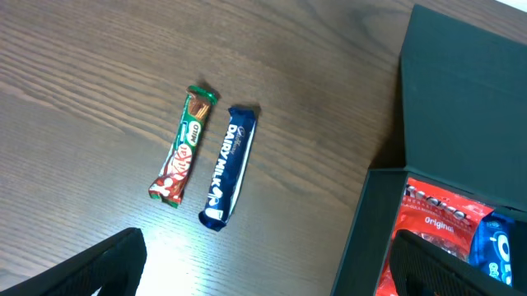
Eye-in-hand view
If the box @ x=464, y=65 were dragged vertically to the bottom of the photo, would the bottom-right quarter contain it?
A. no
B. yes
-> B.
Laying a cloth over one half of the frame, right or left, which half leaves the red-green Milo KitKat bar uncovered?
A. right
B. left
-> A.
Is the pixel column number of the box @ x=464, y=65 higher than that of the image's centre column?
A. no
B. yes
-> B.
Is the pixel column number of the red-green Milo KitKat bar lower than that of the image's centre column?
A. no
B. yes
-> B.
